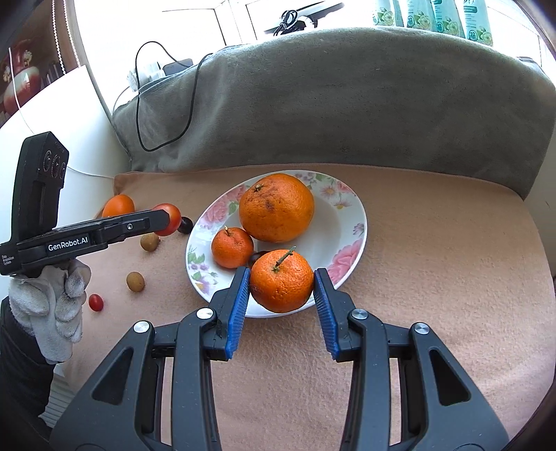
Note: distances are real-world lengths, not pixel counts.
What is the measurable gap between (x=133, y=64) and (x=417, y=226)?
0.53 m

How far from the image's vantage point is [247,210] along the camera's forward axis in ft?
0.63

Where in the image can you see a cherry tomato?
(96, 302)

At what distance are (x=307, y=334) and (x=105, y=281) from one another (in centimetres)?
31.1

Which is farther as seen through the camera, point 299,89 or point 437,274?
point 299,89

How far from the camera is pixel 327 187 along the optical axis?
228 mm

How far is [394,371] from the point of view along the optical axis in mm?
105

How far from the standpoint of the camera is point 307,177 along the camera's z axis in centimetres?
24.7

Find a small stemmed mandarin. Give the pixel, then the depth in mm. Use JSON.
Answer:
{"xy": [281, 280], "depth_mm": 105}

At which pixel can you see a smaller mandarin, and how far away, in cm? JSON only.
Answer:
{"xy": [232, 247], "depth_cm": 18.9}

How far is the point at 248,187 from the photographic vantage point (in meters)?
0.26

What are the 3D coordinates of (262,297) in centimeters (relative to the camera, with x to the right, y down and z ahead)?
(-0.9, 4.1, 10.7)

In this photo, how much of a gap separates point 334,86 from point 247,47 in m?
0.12

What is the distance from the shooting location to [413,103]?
0.17 metres

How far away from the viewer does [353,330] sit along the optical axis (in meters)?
0.07

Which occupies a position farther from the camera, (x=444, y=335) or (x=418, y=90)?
(x=418, y=90)

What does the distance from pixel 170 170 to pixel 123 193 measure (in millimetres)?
187

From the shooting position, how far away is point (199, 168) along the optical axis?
350 mm

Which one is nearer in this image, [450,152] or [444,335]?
[444,335]

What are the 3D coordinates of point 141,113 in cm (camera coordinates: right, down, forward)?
(-25.5, -19.7, 30.0)

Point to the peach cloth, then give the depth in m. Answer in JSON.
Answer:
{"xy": [434, 243], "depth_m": 0.167}
